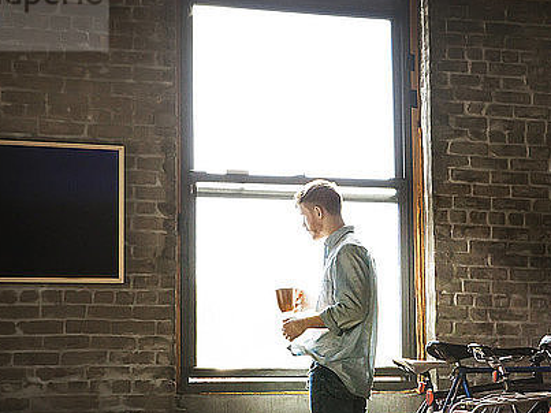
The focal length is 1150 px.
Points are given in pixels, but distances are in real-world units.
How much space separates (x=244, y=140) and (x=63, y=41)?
3.73 feet

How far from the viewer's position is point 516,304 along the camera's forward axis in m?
6.61

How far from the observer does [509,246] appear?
6.66 m

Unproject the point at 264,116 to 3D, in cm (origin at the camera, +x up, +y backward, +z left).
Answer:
(51, -659, 6)

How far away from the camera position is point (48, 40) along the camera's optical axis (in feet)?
20.4

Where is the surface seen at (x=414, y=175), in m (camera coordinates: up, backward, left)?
(0.18, -6.71, -0.82)

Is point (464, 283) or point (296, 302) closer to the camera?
point (296, 302)

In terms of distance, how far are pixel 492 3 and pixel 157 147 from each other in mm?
2226

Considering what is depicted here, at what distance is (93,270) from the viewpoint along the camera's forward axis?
6093 mm

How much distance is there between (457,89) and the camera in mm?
6726

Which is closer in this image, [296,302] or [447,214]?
[296,302]

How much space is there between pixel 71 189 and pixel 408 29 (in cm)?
223

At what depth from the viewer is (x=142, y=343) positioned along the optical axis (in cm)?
610

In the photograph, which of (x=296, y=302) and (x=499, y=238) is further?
(x=499, y=238)

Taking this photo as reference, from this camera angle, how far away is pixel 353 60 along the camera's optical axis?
6772 millimetres

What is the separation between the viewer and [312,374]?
18.1 feet

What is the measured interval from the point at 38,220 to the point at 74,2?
3.98 ft

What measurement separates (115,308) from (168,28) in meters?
1.58

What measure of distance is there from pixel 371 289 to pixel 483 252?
1.37 meters

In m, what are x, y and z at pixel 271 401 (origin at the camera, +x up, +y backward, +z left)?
(-1.07, -6.30, 0.02)

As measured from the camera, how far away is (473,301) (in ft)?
21.5
